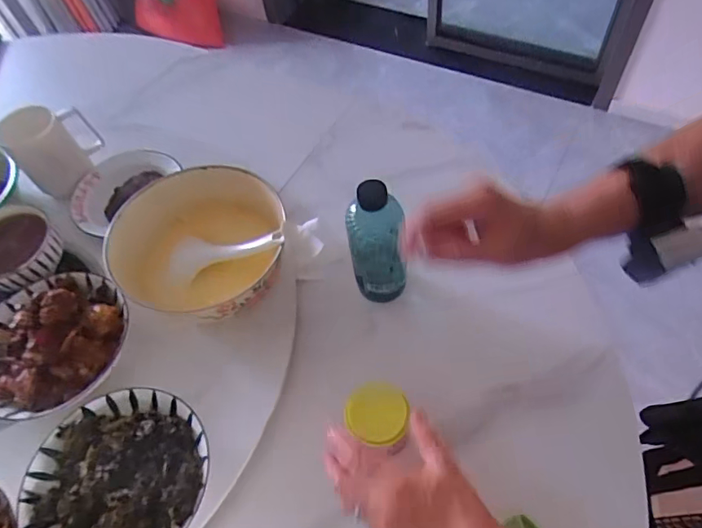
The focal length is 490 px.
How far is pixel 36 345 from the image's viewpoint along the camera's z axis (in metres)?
0.556

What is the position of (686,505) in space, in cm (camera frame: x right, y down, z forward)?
(40.9, 29.4, 56.0)

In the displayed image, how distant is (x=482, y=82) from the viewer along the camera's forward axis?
6.794ft

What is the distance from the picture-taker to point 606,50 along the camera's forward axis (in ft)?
5.636

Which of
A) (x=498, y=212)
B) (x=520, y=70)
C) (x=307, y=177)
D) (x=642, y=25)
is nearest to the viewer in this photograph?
(x=498, y=212)

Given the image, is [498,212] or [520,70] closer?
[498,212]

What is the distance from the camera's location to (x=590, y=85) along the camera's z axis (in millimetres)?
1970

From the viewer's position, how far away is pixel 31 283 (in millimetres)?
621

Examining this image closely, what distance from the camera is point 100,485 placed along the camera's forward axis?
18.47 inches

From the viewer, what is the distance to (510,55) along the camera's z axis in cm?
215.1

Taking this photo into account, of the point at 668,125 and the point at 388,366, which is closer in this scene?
the point at 388,366

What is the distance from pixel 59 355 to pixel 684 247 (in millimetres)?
629

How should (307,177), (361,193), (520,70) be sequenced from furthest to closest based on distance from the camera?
1. (520,70)
2. (307,177)
3. (361,193)

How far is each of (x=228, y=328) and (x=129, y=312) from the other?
4.46 inches

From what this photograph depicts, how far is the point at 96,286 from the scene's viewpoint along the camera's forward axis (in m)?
0.610

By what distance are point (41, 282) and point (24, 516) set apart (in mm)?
274

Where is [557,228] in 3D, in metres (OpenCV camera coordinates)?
(0.167, -0.028, 0.386)

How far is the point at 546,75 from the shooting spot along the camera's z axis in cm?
200.7

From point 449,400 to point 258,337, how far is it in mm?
246

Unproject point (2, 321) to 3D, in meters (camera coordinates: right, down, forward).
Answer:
(-0.417, 0.070, 0.610)

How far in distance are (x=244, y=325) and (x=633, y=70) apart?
172.3 centimetres

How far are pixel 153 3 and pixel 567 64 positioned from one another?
189.7 cm

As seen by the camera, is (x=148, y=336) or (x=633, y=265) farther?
(x=148, y=336)
